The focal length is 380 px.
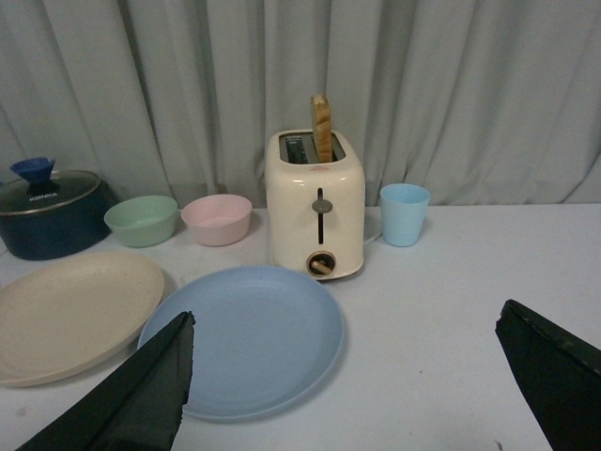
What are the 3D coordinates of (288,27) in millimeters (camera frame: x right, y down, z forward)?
(-18, -298, 547)

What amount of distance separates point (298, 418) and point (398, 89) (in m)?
0.50

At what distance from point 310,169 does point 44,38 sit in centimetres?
46.3

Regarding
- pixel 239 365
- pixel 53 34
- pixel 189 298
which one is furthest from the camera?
pixel 53 34

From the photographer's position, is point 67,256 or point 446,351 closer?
point 446,351

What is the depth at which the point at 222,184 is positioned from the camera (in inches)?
27.50

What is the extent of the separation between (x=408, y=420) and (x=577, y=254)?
42.4 cm

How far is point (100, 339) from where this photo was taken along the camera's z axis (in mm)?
445

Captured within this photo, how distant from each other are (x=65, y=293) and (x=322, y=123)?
42.9 cm

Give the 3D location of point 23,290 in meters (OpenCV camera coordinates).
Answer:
(-0.384, 0.084, 0.512)

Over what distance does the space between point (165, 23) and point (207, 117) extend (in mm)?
148

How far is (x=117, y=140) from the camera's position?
646mm

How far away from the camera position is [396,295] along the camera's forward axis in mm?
506

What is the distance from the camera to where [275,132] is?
0.63 m

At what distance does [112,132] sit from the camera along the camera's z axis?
2.086 ft

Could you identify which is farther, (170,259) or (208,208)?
(208,208)

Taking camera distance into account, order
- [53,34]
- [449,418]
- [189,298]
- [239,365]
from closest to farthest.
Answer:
1. [449,418]
2. [239,365]
3. [189,298]
4. [53,34]

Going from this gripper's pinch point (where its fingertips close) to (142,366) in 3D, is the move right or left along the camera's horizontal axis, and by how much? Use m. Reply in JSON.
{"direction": "left", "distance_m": 0.041}

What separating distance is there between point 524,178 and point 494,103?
0.16 m

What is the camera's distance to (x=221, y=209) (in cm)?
68.5

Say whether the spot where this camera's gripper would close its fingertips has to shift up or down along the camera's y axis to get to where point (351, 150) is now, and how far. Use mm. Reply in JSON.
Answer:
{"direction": "up", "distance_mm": 135}

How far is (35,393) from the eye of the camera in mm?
387

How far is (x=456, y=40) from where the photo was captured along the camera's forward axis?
1.774 ft

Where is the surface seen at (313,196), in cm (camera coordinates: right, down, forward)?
(1.5, -4.1, 46.0)

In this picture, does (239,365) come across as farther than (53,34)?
No

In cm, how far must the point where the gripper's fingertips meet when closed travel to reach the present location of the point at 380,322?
38.5

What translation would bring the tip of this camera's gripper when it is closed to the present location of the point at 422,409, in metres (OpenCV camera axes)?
(0.110, 0.152, 0.262)
